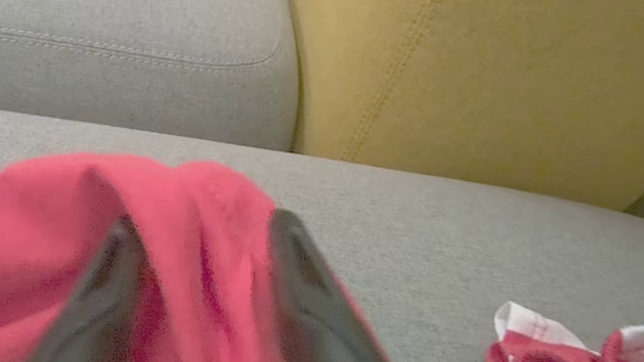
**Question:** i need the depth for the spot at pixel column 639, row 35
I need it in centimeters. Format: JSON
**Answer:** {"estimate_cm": 37.4}

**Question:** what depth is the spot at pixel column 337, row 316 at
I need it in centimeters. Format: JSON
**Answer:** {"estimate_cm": 8.3}

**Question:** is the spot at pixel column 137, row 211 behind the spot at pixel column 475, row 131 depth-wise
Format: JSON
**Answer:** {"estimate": false}

